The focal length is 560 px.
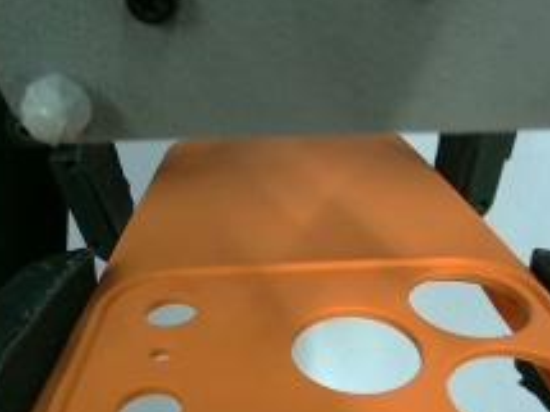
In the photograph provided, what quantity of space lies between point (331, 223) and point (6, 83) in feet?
0.188

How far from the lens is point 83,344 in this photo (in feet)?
0.235

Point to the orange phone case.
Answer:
(321,374)

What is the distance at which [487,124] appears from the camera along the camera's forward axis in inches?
3.60

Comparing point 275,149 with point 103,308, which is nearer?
point 103,308

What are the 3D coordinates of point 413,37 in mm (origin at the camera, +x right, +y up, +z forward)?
(20, 24, 81)

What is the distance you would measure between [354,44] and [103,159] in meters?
0.086

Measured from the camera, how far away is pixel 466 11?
0.259 feet

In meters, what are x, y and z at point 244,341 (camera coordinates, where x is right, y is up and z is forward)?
(-0.004, -0.018, 0.072)

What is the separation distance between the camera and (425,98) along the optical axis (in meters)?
0.088

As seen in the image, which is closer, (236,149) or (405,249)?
(405,249)

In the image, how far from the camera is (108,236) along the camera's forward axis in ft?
0.475

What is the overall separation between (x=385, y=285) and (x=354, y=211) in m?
0.026

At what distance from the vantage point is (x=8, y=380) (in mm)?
59

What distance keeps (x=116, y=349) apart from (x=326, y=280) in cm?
3.2

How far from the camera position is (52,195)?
0.971 feet

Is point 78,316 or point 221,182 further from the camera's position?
point 221,182

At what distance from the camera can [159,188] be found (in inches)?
5.05
